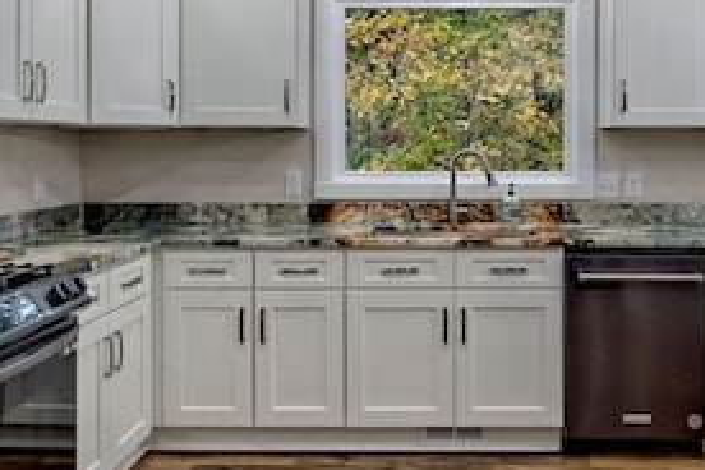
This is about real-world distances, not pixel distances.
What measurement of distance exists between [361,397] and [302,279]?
0.53 metres

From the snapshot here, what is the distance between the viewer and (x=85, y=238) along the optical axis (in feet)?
11.0

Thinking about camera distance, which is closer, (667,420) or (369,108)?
(667,420)

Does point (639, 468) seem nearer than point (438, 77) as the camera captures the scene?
Yes

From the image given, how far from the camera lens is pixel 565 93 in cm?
375

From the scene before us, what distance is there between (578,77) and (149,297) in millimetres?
2123

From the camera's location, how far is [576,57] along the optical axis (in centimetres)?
370

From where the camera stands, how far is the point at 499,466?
10.6ft

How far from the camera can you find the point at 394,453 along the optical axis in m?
3.40

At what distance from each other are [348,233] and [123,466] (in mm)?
1206

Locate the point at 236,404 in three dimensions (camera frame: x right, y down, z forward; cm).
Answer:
(-45, 67, 342)

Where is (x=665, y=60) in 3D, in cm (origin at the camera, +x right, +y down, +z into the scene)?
(137, -76, 337)

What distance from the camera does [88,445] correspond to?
2837 millimetres

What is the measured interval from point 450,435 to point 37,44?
2.17 metres

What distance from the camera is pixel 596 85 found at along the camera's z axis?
368cm

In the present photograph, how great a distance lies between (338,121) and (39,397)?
201 centimetres

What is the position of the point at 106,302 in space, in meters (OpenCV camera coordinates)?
(-0.82, 0.22, 2.92)

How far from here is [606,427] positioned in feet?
10.7

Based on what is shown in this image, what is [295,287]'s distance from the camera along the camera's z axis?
10.9 ft

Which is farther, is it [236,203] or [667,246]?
[236,203]

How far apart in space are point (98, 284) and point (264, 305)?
2.36ft
